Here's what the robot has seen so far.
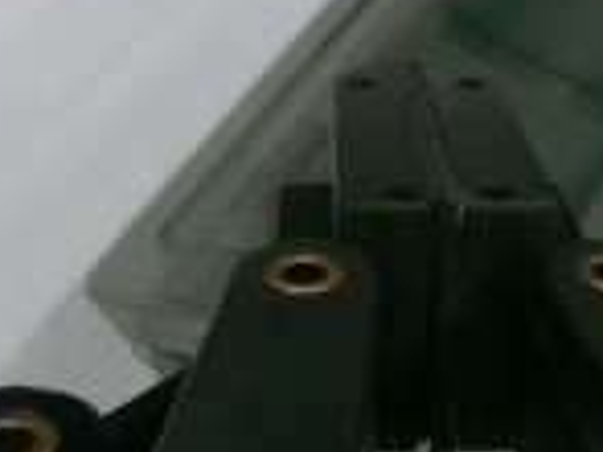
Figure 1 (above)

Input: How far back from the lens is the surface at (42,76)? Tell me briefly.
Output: It's roughly 0.252m from the lens.
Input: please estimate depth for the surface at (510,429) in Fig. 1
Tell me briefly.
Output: I'd estimate 0.089m.
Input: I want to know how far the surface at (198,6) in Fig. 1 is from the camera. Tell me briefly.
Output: I'd estimate 0.268m.
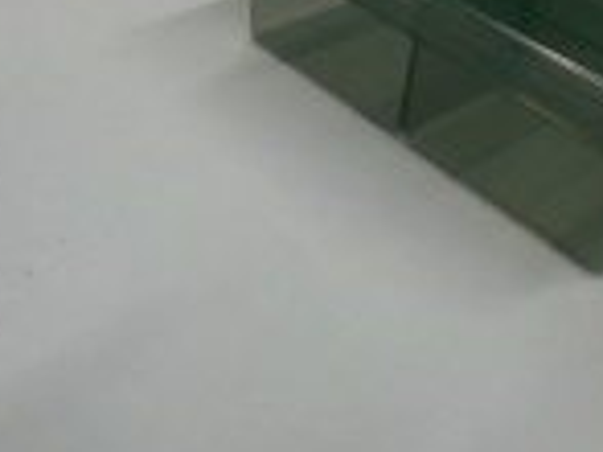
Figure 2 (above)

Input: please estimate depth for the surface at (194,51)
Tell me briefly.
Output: I'd say 0.257m.
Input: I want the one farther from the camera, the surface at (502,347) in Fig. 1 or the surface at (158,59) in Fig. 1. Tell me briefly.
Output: Looks like the surface at (158,59) in Fig. 1.
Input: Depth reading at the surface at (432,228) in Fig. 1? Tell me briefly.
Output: About 0.086m from the camera.
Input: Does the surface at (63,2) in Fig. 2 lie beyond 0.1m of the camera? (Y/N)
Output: Y
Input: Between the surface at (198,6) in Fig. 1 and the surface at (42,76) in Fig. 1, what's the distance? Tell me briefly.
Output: Best guess: 0.051m.
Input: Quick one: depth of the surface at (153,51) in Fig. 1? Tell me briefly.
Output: It's 0.258m away.
